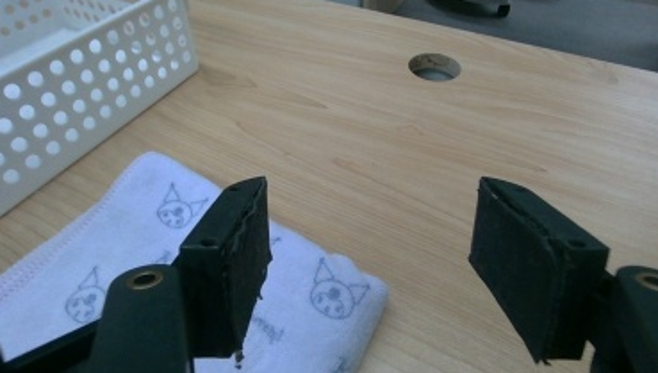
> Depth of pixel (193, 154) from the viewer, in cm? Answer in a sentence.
Pixel (193, 154) sits 28.8 centimetres from the camera.
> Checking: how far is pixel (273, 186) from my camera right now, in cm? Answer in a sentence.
The depth of pixel (273, 186) is 26.6 centimetres.
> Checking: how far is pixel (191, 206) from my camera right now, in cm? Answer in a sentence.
Relative to the camera, pixel (191, 206) sits at a depth of 21.9 centimetres.
